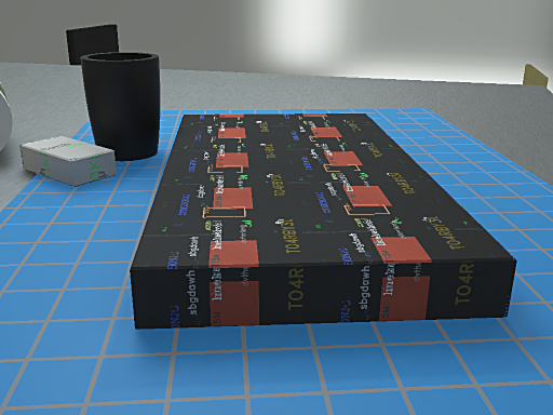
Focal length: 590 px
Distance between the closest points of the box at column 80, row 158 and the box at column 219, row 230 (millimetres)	38
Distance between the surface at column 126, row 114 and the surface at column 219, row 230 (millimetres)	191
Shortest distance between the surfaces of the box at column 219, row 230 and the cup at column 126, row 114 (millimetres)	15
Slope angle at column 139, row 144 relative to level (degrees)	82
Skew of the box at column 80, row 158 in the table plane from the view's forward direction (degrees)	52
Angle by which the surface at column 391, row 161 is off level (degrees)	0
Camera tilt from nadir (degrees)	69
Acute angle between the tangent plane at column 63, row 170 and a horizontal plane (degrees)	90
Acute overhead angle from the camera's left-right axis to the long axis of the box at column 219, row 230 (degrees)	86
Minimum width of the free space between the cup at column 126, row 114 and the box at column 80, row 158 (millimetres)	15
